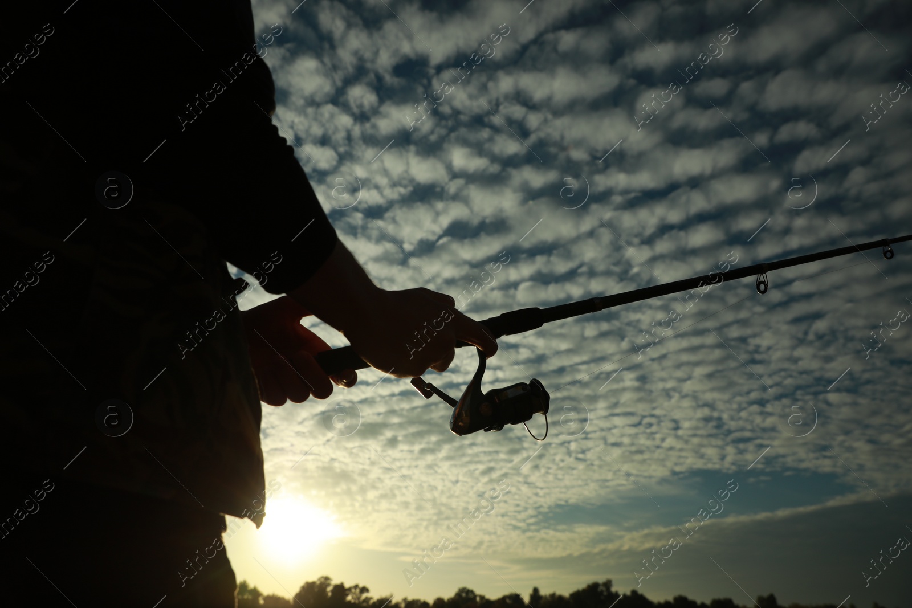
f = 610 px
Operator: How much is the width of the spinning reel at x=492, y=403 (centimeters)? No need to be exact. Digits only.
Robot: 7
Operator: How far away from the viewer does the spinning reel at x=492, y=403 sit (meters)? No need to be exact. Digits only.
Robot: 0.56
